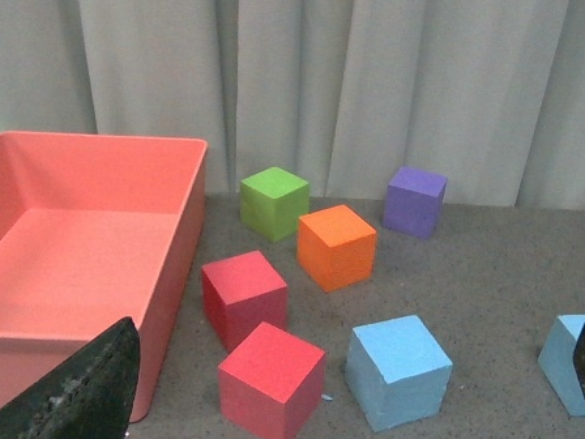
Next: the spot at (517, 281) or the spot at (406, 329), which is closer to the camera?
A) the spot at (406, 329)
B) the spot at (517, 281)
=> A
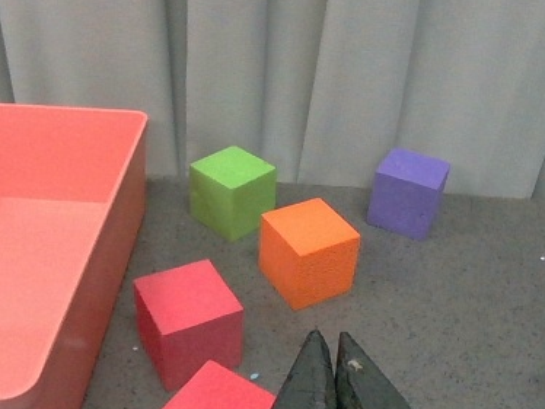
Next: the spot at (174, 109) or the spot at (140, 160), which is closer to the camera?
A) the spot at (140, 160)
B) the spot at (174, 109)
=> A
